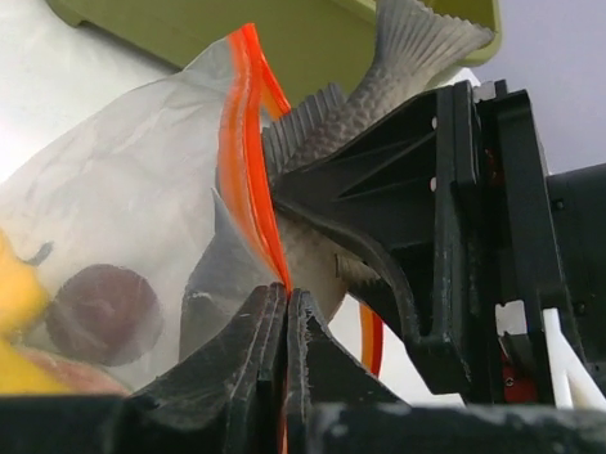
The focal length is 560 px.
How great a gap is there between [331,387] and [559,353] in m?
0.062

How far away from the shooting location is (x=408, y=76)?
0.695 ft

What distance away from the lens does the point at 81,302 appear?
271 mm

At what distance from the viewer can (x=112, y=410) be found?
35 millimetres

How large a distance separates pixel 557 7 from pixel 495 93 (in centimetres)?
62.1

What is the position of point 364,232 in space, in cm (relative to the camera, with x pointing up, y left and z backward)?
(-0.2, -1.9, -17.4)

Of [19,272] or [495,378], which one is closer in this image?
[495,378]

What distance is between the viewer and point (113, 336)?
0.256m

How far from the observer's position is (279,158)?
212 mm

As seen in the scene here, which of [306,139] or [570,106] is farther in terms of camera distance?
[570,106]

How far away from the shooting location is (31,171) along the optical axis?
367 mm

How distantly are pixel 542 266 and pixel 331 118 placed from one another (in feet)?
0.349

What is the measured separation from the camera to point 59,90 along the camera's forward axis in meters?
0.431

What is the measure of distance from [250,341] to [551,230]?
0.257ft

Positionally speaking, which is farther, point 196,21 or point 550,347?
point 196,21

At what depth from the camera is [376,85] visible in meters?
0.212

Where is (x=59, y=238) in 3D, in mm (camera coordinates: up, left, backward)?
(-6, 131, -300)
